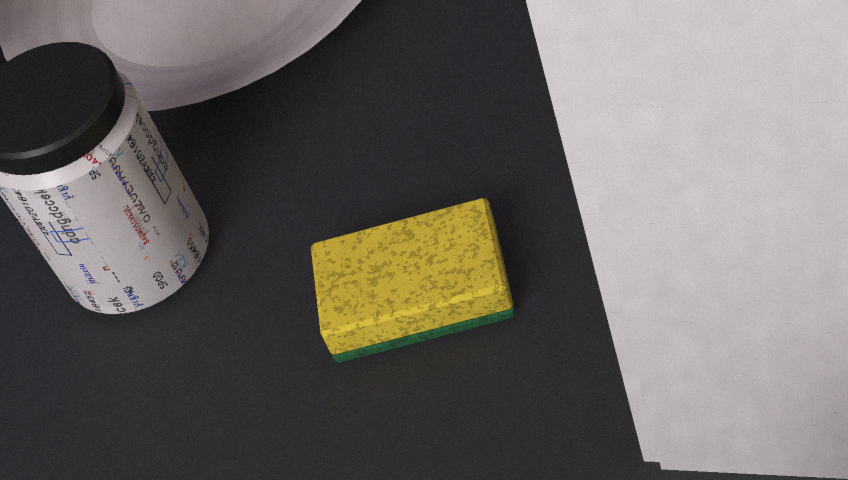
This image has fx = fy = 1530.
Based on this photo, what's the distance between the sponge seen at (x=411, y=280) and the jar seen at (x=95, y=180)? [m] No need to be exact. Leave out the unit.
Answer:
0.15
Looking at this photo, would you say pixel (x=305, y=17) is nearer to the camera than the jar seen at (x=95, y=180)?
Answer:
no
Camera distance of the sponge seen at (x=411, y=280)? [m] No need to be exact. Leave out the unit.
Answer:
0.71
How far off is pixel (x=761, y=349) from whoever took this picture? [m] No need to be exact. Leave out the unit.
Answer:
0.56
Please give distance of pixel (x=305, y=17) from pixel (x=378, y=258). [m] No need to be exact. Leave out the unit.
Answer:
0.20
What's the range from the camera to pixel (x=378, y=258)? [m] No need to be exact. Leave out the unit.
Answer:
0.72
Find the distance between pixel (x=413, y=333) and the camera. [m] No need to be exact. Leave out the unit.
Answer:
0.71
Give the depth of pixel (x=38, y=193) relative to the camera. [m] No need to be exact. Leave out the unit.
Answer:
0.69
